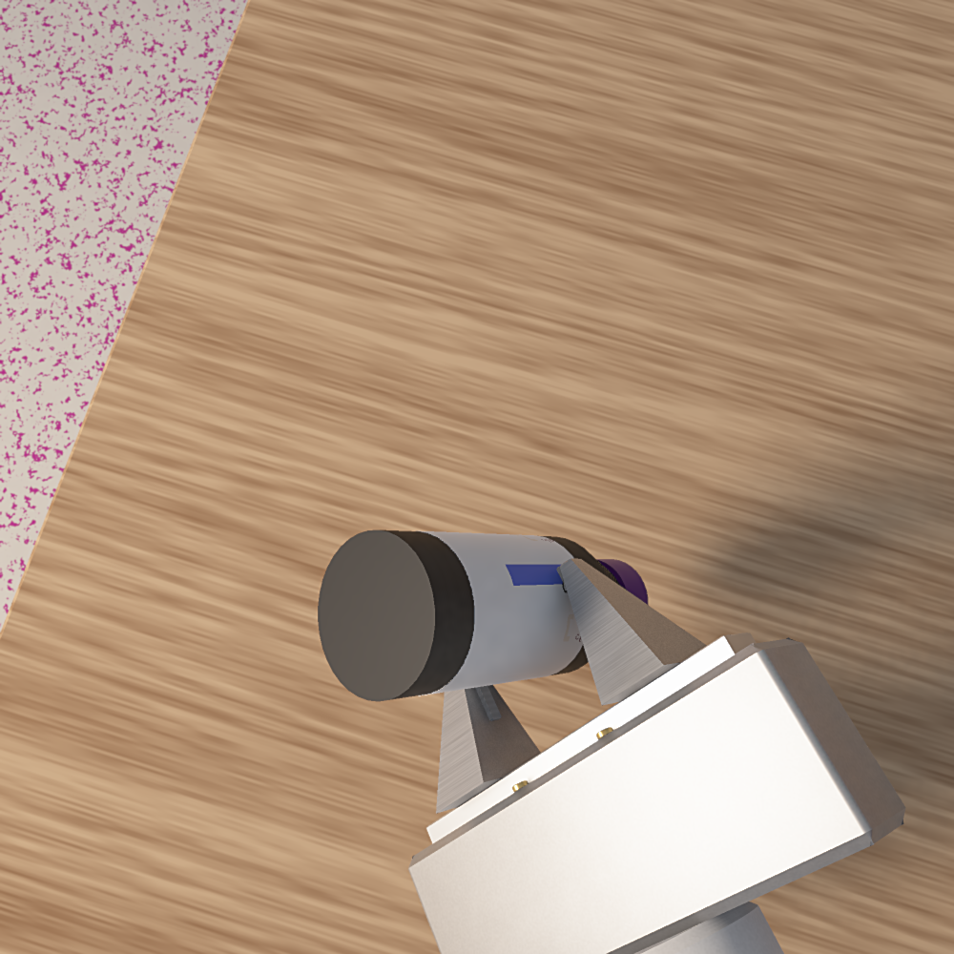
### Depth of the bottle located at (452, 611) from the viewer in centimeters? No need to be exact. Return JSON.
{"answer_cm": 24}

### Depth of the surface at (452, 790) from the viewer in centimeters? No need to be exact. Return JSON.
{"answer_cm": 28}

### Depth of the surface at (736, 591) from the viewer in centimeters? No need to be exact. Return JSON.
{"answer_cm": 37}

